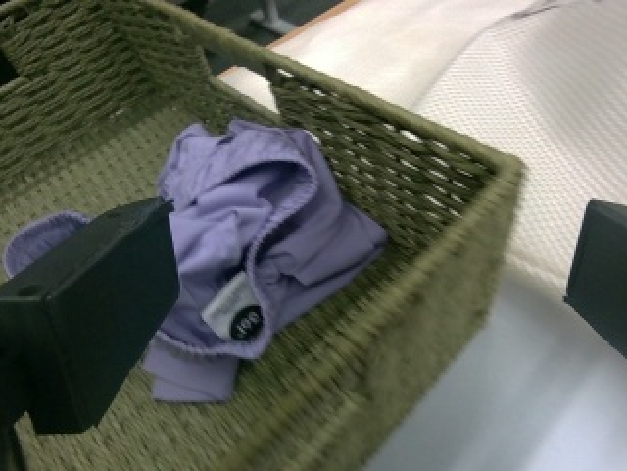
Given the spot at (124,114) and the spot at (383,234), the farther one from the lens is the spot at (124,114).
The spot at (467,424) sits 20.3cm from the camera.
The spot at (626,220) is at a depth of 6.7cm.
